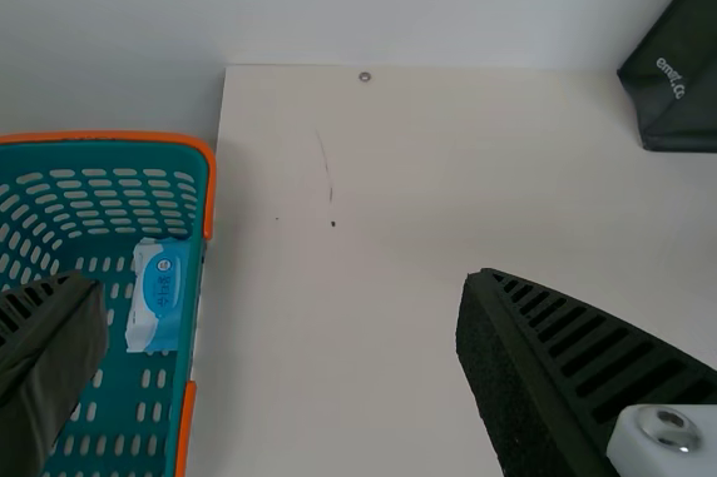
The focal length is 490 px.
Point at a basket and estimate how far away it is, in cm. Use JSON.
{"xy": [30, 207], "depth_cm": 55.3}
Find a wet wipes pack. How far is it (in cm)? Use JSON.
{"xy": [161, 259], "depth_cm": 58.1}
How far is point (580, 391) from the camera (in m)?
0.077
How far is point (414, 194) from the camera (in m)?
0.520
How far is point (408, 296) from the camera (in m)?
0.470
